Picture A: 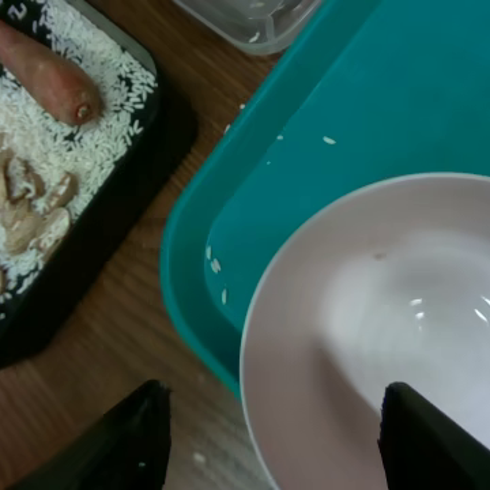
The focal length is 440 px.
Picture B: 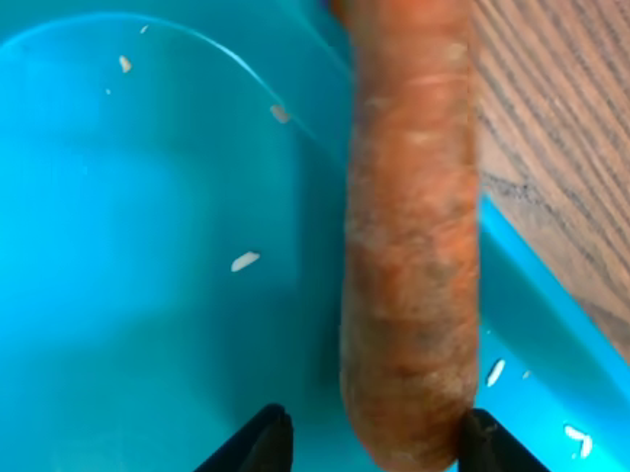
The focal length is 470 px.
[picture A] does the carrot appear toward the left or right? left
